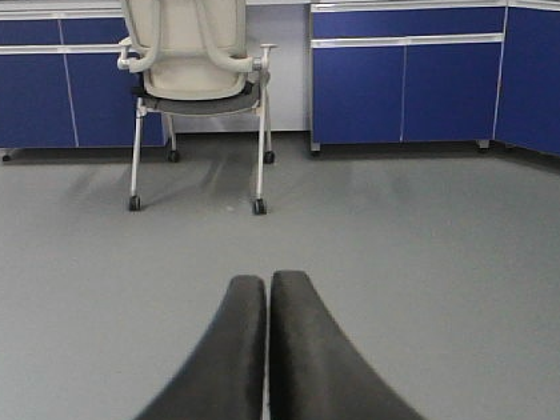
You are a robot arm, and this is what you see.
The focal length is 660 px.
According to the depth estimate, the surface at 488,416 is 1.51 metres from the camera.
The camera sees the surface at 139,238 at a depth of 2.29 metres.
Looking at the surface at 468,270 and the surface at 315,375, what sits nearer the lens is the surface at 315,375.
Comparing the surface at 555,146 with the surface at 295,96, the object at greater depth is the surface at 295,96.
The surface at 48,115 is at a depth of 2.83 metres.
